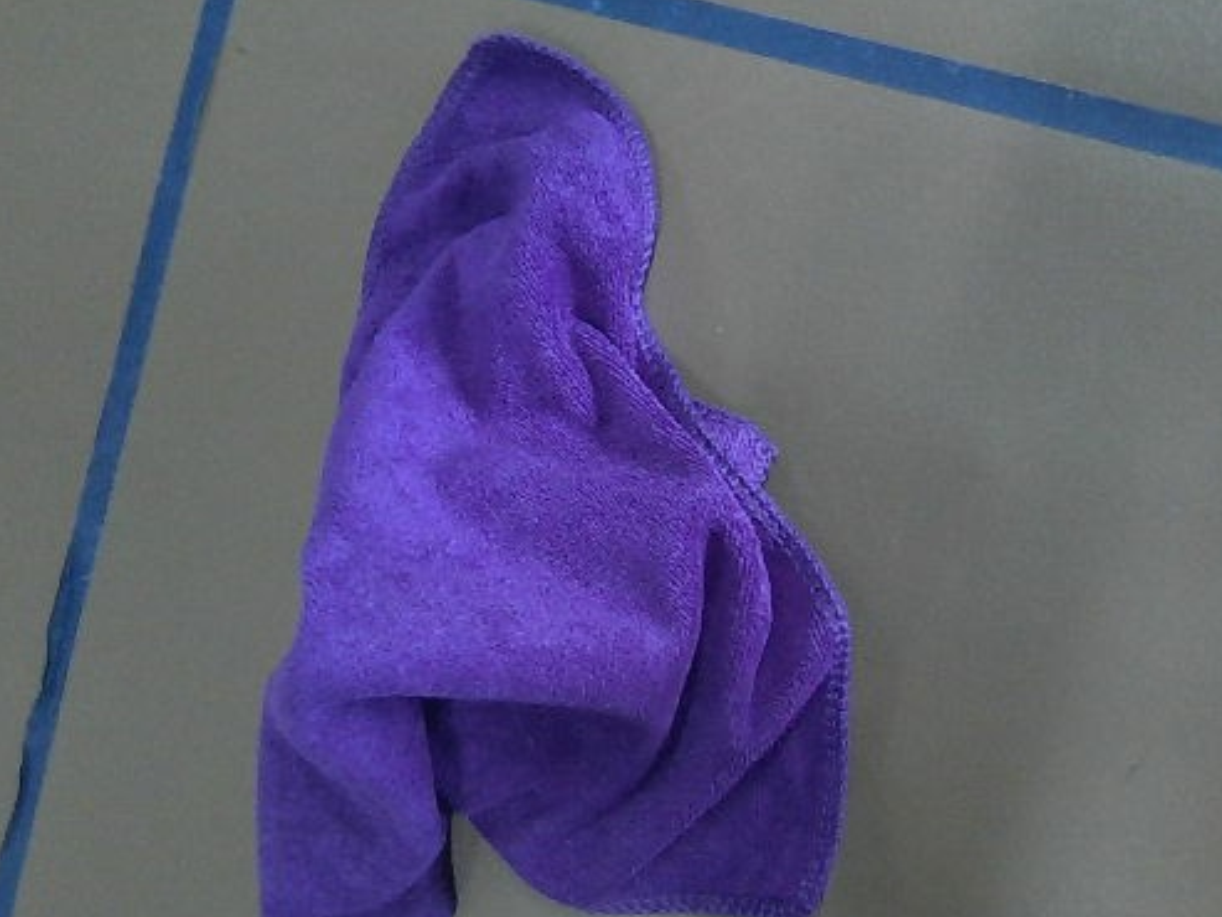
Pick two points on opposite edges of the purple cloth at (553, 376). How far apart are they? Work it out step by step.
Real size ~ 22.5 cm
Edges: (553, 53), (553, 895)
Size in the image = 895 - 53 = 842 px
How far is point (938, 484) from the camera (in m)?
0.29
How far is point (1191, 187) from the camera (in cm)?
27.6
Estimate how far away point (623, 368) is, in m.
0.29
